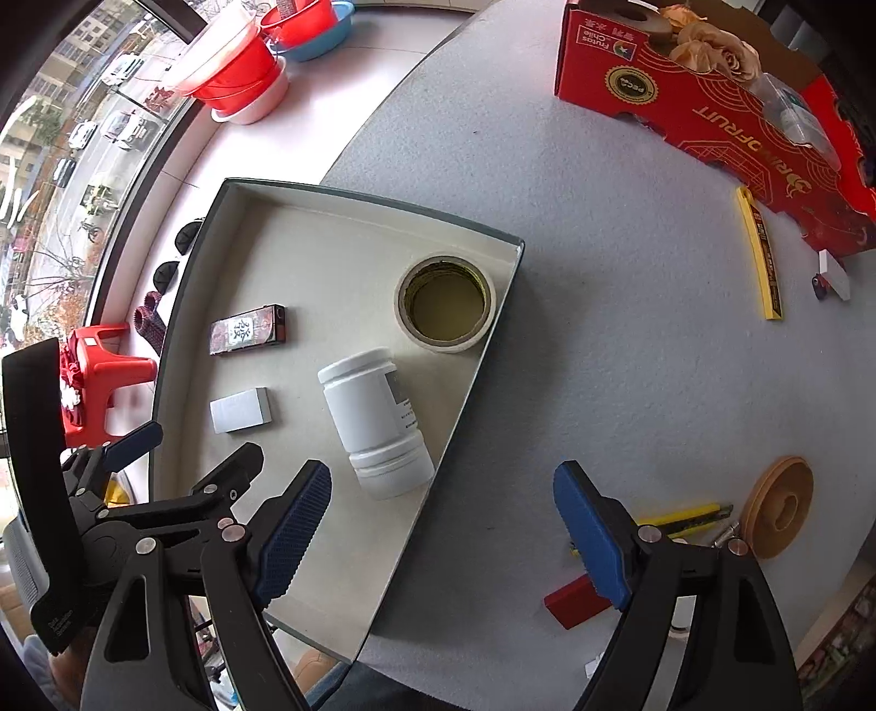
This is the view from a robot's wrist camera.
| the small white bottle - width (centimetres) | 3.7 |
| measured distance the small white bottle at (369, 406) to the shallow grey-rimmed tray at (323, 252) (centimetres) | 10.6 |
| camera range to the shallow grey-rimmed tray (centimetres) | 19.1 |
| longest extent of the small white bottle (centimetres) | 6.7 |
